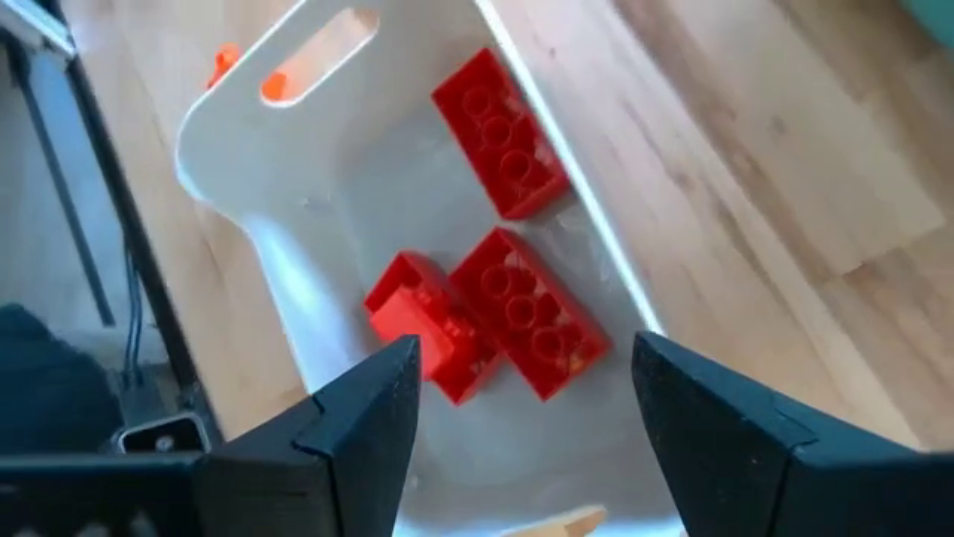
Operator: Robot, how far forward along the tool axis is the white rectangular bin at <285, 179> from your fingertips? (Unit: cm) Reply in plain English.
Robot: The white rectangular bin at <285, 179> lies ahead of the gripper tips, along the gripper axis, by 13.5 centimeters.
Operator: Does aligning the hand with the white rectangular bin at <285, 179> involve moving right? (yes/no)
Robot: No
